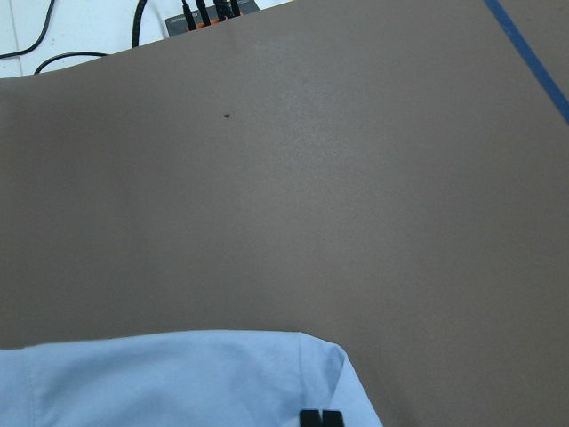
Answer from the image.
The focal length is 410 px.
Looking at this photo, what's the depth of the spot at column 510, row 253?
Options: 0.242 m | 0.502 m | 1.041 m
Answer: 0.242 m
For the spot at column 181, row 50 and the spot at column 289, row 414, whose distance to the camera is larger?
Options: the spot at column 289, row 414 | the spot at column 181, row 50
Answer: the spot at column 181, row 50
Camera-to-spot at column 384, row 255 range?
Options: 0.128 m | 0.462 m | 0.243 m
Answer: 0.243 m
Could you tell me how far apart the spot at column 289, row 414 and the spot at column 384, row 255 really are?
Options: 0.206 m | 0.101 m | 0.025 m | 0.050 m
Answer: 0.101 m
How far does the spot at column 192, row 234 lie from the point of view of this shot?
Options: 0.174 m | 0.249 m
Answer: 0.249 m
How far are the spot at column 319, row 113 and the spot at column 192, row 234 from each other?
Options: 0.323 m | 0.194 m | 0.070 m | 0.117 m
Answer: 0.117 m
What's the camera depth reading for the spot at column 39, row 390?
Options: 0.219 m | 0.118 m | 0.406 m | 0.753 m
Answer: 0.219 m
